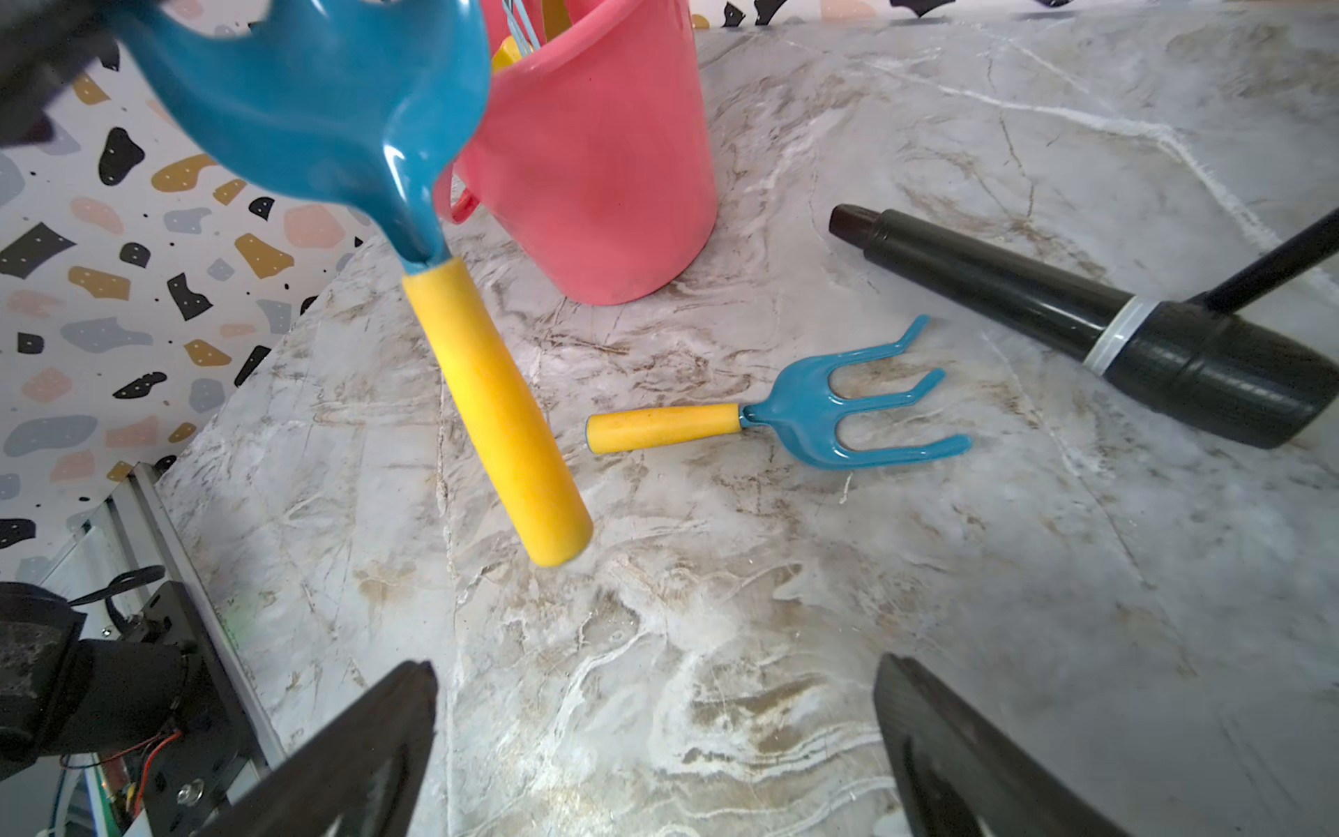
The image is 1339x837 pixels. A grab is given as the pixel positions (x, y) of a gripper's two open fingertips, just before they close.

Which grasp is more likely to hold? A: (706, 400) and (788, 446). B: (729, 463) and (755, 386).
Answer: B

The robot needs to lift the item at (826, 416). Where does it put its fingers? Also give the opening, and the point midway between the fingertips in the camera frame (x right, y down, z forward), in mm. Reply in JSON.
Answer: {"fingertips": [[755, 386], [760, 458]], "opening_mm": 47, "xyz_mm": [61, 3, 291]}

